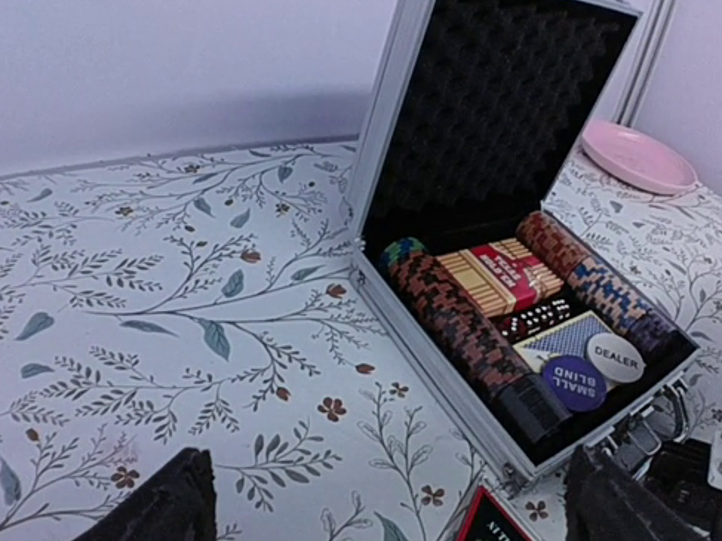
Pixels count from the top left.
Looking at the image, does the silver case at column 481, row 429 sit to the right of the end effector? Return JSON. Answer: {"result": true}
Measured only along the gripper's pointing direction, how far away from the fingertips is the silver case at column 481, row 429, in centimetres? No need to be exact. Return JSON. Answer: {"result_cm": 13}
